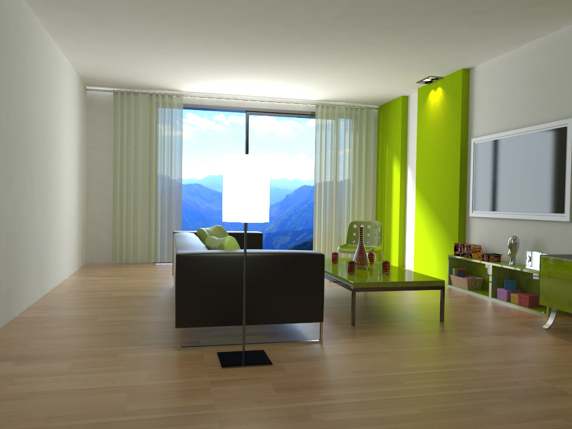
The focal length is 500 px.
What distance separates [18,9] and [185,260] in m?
2.60

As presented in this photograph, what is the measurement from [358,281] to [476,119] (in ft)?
10.1

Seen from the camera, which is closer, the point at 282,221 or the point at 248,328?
the point at 248,328

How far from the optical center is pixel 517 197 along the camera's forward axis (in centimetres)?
514

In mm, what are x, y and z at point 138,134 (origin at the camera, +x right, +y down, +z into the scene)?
(-2212, -1200, 7417)

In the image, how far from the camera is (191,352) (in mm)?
3170

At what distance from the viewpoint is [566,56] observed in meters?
4.57

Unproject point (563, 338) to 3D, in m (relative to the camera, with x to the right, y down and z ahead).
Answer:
(2.05, 0.92, 3.65)

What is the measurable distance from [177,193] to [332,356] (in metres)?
5.01

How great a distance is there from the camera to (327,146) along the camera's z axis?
26.7 ft

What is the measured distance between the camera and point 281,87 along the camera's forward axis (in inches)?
283

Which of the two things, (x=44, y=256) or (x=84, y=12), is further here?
(x=44, y=256)

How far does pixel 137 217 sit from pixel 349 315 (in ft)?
14.1

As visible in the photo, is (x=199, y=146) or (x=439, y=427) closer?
(x=439, y=427)

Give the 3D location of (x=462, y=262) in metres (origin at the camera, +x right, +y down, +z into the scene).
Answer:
(2.12, 0.58, 5.97)

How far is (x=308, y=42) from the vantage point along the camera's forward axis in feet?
16.9

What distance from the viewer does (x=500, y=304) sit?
16.1 feet

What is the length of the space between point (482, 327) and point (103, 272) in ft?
15.8

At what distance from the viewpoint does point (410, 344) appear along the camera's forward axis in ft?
11.2

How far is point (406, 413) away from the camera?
2299 mm

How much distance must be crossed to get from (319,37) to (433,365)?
3384 mm

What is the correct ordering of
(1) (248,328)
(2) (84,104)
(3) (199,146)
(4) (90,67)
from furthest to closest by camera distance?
(3) (199,146) > (2) (84,104) > (4) (90,67) > (1) (248,328)

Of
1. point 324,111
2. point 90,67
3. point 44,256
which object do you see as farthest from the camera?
point 324,111
